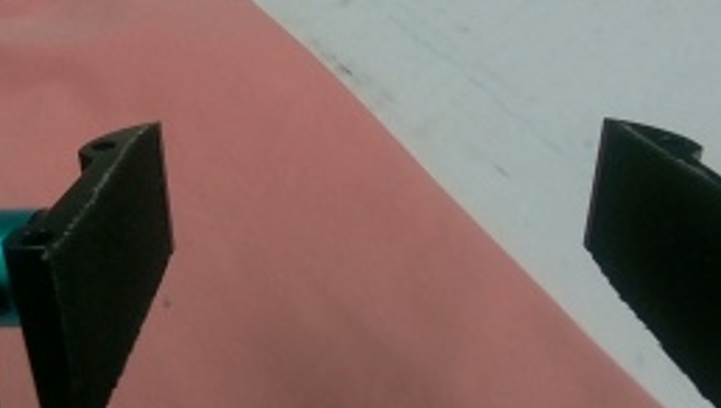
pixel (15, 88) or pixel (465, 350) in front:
pixel (465, 350)
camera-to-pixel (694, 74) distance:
0.269 m
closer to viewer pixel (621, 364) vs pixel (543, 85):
pixel (621, 364)
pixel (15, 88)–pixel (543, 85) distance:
0.217 m
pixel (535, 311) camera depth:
0.199 m
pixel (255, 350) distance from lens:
0.182 m
